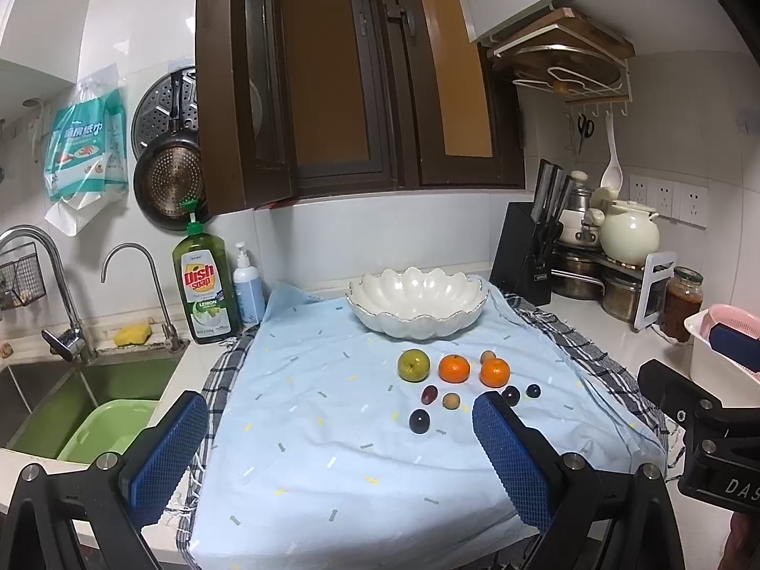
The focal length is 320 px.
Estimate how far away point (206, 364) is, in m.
0.551
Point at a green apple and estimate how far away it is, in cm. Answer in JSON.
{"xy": [415, 365], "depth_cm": 43.7}
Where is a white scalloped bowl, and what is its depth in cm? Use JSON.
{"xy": [412, 306], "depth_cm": 69.3}
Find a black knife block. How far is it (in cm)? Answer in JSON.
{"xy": [519, 268], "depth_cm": 63.8}
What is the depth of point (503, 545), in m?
0.196
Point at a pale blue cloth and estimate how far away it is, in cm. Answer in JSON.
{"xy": [322, 499], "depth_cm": 27.1}
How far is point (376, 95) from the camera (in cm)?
73.3
